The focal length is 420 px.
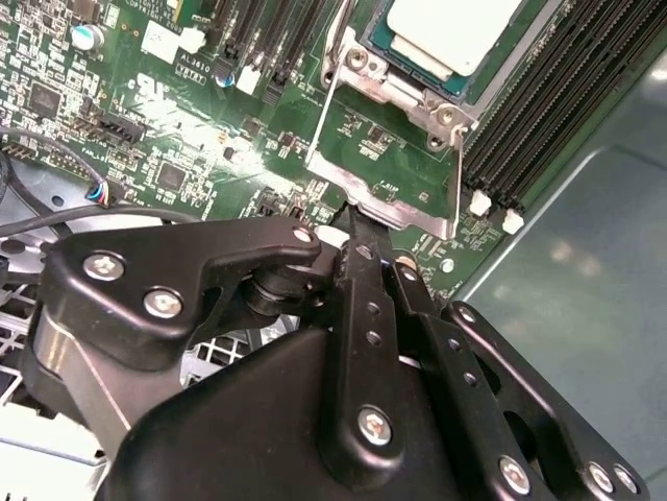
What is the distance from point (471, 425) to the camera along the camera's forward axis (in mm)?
72

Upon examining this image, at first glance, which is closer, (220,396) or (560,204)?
(220,396)

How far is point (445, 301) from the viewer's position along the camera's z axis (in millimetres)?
237

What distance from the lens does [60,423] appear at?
165 millimetres

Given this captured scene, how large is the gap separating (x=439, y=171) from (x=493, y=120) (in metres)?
0.032

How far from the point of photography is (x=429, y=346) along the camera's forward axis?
0.092 meters

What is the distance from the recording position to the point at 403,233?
21.4cm

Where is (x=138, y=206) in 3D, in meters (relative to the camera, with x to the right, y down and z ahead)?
(-0.091, -0.020, 0.195)

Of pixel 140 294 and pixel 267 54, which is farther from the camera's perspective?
pixel 267 54

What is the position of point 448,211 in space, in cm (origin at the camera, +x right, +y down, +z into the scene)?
(5.8, -1.8, 20.4)

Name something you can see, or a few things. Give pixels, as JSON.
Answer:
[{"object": "cpu cover", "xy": [359, 192]}]

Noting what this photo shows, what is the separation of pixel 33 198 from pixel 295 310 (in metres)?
0.155

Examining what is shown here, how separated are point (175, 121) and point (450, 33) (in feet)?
0.394

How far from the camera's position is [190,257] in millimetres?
83

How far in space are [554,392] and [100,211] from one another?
0.190 metres

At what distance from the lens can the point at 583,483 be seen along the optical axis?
0.077 meters

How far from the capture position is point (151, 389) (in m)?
0.065

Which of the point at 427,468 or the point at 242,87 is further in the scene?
the point at 242,87
